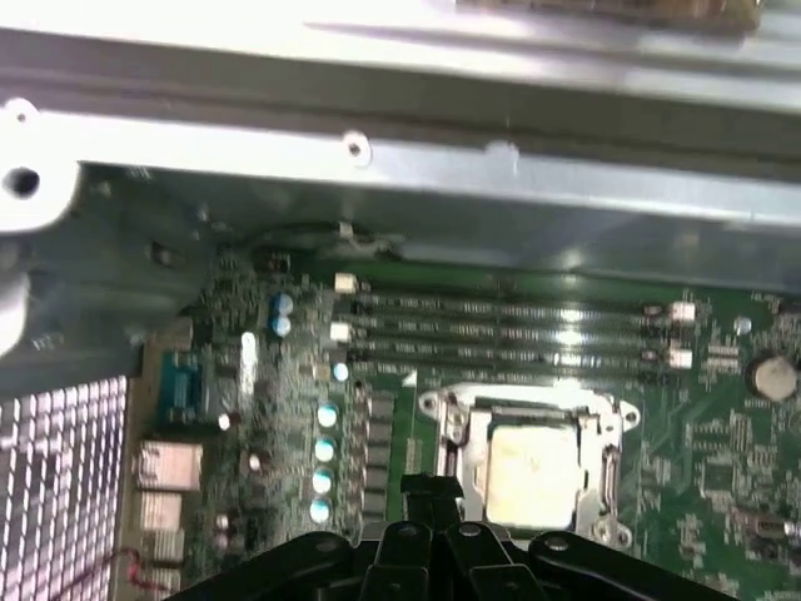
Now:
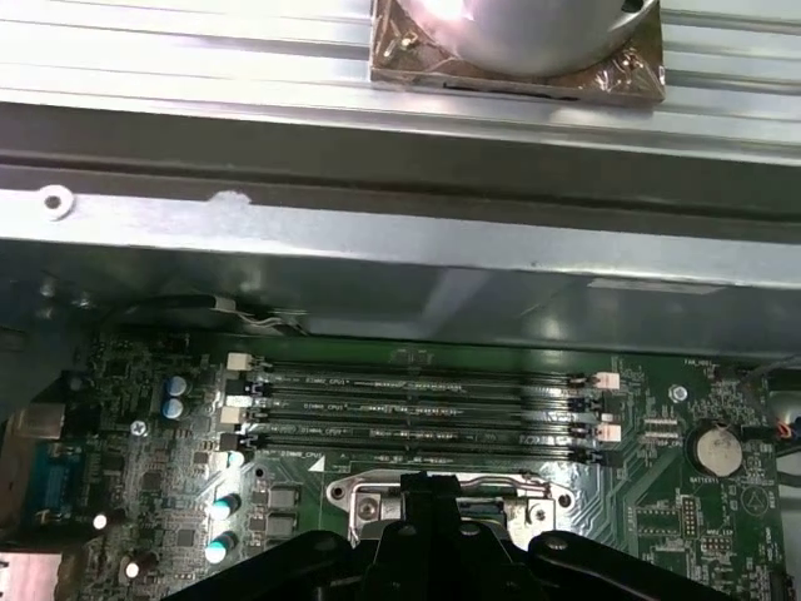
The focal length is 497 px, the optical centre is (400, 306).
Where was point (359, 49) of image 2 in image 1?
out of view
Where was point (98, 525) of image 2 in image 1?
[222, 425]
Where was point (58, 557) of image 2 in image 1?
[194, 449]
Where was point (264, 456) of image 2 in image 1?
[363, 370]
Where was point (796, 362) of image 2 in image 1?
out of view
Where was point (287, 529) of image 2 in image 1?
[385, 433]
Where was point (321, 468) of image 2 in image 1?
[413, 382]
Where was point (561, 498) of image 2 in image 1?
[628, 415]
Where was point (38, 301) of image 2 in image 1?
[192, 224]
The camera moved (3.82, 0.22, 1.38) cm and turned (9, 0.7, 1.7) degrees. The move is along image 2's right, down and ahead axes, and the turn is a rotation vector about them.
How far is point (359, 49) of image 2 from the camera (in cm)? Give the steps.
Same point in image 1: out of view, so can't triangulate
Depth by eye: about 26.5 cm
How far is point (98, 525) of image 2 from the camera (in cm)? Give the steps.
Same point in image 1: (222, 425)
Lens distortion: small
Without the rotation = (222, 425) rotated by (-9, -0.7, -1.7) degrees = (210, 518)
Disparity in x = 210 - 98 = 112 px
Pixels from centre = 210 - 400 = -190 px
Depth = (focal length * move right - pixels from centre * move ahead) / disparity = (497 * 3.82 - (-190) * 1.38) / 112 = (1898.54 - (-262.2)) / 112 = 2160.74 / 112 = 19.3 cm
